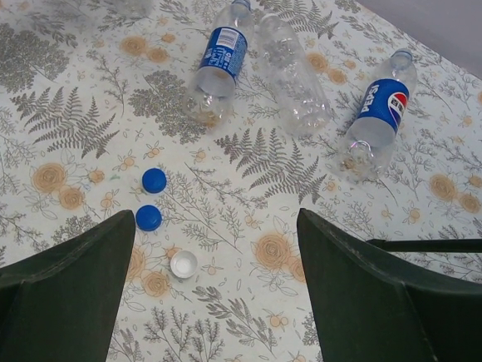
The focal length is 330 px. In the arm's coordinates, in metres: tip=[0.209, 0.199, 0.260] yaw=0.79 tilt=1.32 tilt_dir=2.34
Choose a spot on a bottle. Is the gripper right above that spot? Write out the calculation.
Bottle: at (366, 146)
Going straight down, the gripper lands at: (199, 285)
Gap right in the picture ≈ 0.208 m
Gap up in the picture ≈ 0.167 m
Picture right, in the arm's axes = (cos(yaw), sin(yaw)) = (cos(0.79), sin(0.79)) = (0.704, 0.710)
Picture up, in the arm's axes = (-sin(yaw), cos(yaw)) = (-0.710, 0.704)
Move = gap right × picture right + gap up × picture up = 0.208 × (0.704, 0.710) + 0.167 × (-0.710, 0.704) = (0.028, 0.265) m
Goal = tip + move = (0.209, 0.199) + (0.028, 0.265) = (0.237, 0.464) m
Distance to move = √(0.028² + 0.265²) = 0.266 m
Lined up (within 0.02 m)? 0.266 ≥ 0.02, so no
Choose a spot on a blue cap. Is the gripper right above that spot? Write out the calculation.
Blue cap: at (147, 216)
Going straight down, the gripper lands at: (199, 285)
Gap right in the picture ≈ -0.063 m
Gap up in the picture ≈ 0.075 m
Picture right, in the arm's axes = (cos(yaw), sin(yaw)) = (cos(0.79), sin(0.79)) = (0.704, 0.710)
Picture up, in the arm's axes = (-sin(yaw), cos(yaw)) = (-0.710, 0.704)
Move = gap right × picture right + gap up × picture up = -0.063 × (0.704, 0.710) + 0.075 × (-0.710, 0.704) = (-0.098, 0.008) m
Goal = tip + move = (0.209, 0.199) + (-0.098, 0.008) = (0.111, 0.207) m
Distance to move = √((-0.098)² + 0.008²) = 0.098 m
Lined up (within 0.02 m)? 0.098 ≥ 0.02, so no
